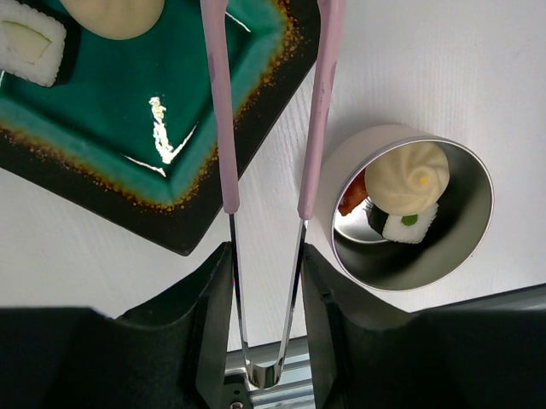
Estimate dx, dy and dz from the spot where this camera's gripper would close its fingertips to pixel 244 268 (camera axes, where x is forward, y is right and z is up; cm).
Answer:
(15.2, -2.5, -3.6)

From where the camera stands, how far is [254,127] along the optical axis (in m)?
0.230

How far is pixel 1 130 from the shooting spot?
0.218 meters

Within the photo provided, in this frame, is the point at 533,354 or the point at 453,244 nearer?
the point at 533,354

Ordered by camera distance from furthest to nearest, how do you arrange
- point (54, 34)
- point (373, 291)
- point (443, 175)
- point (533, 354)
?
point (373, 291) → point (443, 175) → point (54, 34) → point (533, 354)

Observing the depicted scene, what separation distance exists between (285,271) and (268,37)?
193mm

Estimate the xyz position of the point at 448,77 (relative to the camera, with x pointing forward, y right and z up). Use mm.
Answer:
(251, 133, 100)

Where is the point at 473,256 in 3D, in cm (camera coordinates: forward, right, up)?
(32.3, 19.6, -4.8)

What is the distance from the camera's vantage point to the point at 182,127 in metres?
0.238

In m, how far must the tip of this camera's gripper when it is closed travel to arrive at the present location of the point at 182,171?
0.127

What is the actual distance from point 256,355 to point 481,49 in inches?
13.38

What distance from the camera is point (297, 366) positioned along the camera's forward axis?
0.358m

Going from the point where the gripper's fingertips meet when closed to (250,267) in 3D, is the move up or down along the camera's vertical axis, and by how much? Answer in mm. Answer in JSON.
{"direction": "down", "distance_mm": 35}

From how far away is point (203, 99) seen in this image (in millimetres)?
231

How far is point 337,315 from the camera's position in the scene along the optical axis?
7.5 cm

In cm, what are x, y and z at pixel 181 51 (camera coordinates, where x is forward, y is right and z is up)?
(21.8, -6.1, 10.3)

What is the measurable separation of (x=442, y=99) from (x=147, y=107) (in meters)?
0.222

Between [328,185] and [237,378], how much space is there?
0.804 feet

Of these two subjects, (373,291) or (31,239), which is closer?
(31,239)

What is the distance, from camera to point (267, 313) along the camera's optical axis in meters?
0.325

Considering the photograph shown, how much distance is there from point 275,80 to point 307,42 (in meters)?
0.031

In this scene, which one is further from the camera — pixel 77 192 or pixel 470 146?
pixel 470 146

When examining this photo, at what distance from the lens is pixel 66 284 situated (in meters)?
0.290

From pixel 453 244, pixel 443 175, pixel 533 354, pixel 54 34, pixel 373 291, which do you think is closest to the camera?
pixel 533 354

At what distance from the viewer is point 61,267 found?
0.930 feet

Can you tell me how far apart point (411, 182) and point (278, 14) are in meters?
0.138

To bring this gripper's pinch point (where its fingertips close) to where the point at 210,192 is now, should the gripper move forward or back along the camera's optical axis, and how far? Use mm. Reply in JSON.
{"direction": "forward", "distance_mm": 97}
